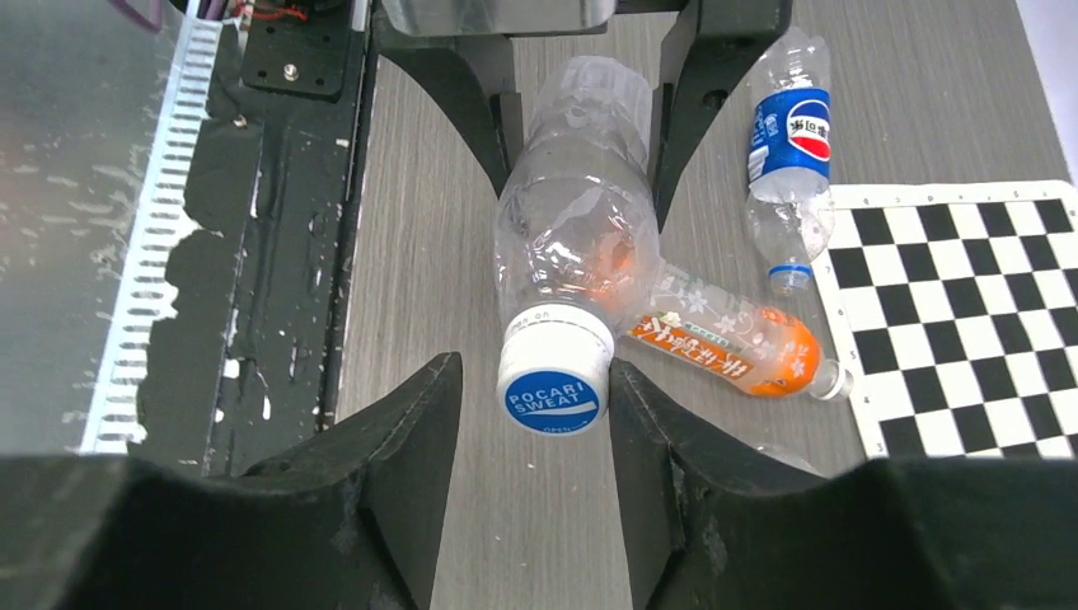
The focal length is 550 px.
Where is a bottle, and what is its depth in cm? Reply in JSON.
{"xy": [577, 261], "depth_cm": 16.2}
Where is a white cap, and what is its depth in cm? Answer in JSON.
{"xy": [559, 339], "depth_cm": 13.4}
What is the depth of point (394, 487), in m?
0.087
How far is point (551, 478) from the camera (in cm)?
36.8
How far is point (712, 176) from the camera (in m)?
0.469
